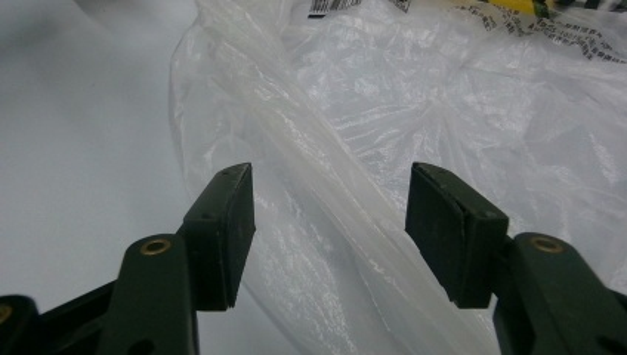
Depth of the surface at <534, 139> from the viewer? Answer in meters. about 0.154 m
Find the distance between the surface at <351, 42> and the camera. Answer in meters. about 0.208 m
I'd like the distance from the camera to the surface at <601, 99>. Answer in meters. about 0.156 m
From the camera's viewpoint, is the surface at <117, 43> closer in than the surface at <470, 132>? no
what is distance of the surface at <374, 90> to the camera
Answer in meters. about 0.186 m
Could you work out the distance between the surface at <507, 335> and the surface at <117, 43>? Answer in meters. about 0.306 m
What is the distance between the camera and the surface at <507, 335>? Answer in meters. about 0.066 m
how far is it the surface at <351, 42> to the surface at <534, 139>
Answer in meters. about 0.120 m
